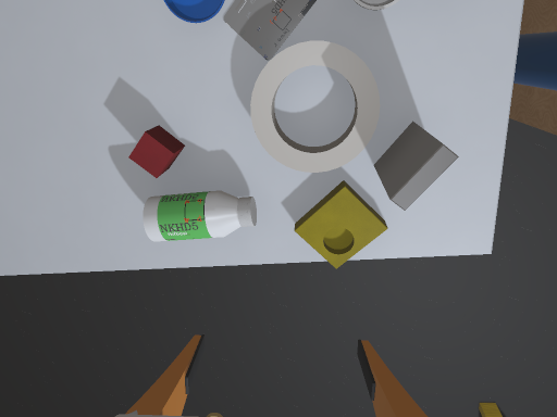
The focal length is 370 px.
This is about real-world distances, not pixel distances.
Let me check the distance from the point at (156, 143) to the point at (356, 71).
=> 7.5 inches
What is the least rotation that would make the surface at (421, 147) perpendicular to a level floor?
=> 0 deg
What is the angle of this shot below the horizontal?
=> 66 deg
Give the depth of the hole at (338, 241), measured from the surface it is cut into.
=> 0.4 inches
